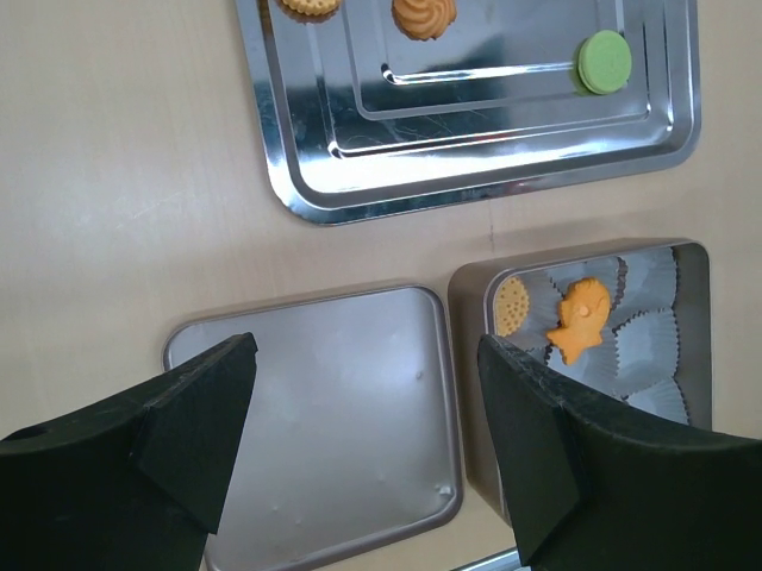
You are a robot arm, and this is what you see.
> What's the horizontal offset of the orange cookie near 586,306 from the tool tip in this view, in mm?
147 mm to the right.
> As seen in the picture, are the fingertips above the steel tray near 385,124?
No.
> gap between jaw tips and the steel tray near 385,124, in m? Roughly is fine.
0.20 m.
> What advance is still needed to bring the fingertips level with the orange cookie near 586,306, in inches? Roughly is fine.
4 in.
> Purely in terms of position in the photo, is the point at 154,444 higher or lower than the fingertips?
Lower.
